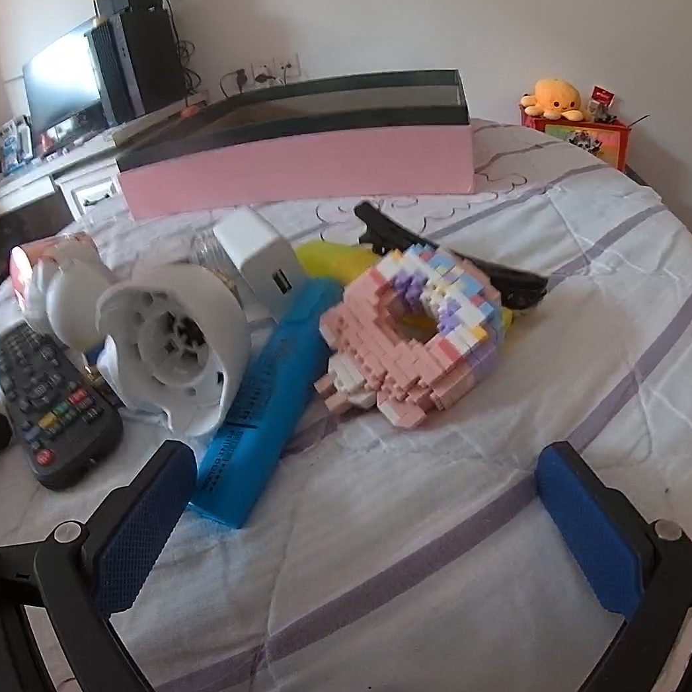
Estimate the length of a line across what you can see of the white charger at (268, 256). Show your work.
Physical span ~ 2.3 cm
Endpoints: (242, 276), (288, 242)
Span in pixels = sqrt((288 - 242)**2 + (276 - 242)**2) = 57 px
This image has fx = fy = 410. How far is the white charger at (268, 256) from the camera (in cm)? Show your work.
Depth = focal length * physical span / span in pixels = 410 * 2.3 / 57 = 16.5 cm
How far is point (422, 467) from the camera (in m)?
0.110
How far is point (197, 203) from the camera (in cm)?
29.0
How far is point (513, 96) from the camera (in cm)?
113.0
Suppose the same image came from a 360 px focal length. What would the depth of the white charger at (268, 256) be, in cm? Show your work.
Depth = focal length * physical span / span in pixels = 360 * 2.3 / 57 = 14.5 cm
